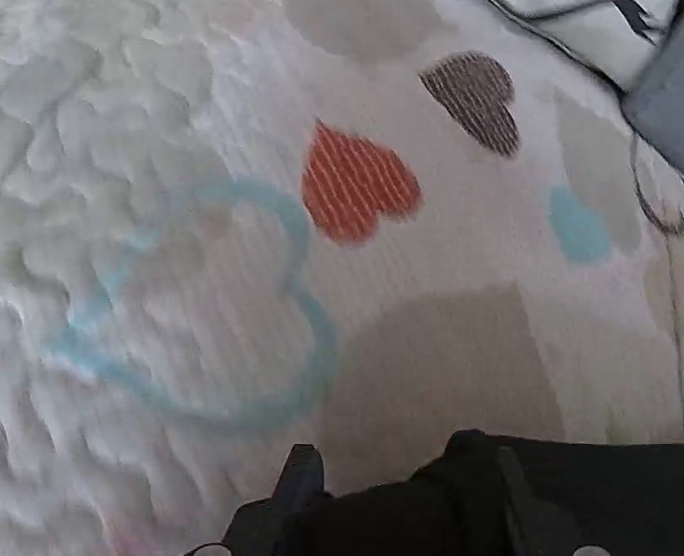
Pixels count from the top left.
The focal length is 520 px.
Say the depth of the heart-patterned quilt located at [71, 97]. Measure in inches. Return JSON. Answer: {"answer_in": 6.7}
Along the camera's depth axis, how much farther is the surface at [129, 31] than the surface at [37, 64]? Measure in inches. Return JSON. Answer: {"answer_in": 1.2}
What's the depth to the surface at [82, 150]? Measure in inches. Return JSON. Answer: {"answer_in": 6.5}
